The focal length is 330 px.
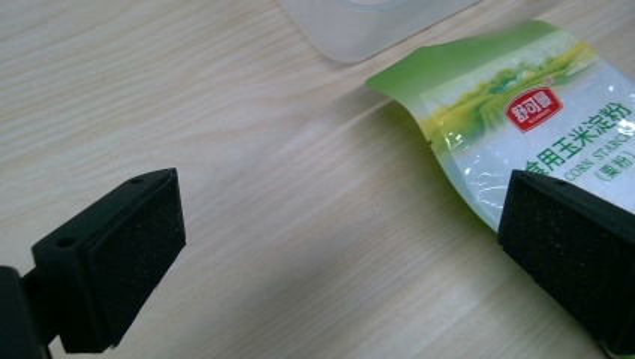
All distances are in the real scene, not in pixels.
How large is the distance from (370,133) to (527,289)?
114 mm

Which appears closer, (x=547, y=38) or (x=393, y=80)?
(x=393, y=80)

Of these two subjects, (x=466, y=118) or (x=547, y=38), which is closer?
(x=466, y=118)

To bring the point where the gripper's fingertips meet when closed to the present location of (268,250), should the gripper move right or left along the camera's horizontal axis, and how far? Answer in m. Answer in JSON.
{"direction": "left", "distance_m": 0.033}

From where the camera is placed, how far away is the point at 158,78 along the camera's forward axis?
0.185 meters

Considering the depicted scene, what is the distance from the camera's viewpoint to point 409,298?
155 millimetres

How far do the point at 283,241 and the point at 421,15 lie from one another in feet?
0.504

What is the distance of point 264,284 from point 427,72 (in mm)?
134

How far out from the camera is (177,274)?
14.8cm

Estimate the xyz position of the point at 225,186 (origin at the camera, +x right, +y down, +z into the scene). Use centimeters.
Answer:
(-4.6, 0.4, 16.6)

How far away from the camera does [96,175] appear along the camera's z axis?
6.31 inches

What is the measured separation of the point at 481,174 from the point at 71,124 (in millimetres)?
210

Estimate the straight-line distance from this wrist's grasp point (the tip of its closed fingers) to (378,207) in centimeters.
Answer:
6.3

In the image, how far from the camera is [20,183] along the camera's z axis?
0.155 metres

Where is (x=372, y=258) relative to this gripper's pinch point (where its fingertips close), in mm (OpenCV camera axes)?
(17, 33, 48)

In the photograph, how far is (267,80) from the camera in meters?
0.192

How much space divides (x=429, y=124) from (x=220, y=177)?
0.106 m

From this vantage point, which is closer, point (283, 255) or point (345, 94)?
point (283, 255)

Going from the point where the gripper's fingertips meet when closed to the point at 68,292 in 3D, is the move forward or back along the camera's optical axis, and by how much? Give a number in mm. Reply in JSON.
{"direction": "back", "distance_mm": 55}

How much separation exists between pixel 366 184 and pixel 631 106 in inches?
6.35

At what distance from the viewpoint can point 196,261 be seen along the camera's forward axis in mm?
151

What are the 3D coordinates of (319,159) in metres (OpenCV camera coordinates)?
(0.002, -0.011, 0.177)

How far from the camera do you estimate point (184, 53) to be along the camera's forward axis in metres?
0.193

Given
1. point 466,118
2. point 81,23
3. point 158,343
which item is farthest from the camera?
point 81,23

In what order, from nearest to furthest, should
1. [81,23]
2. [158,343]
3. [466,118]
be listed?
1. [158,343]
2. [466,118]
3. [81,23]

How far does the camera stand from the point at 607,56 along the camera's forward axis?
9.04 inches

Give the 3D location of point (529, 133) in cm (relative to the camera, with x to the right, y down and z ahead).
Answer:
(11.2, -2.4, 16.9)
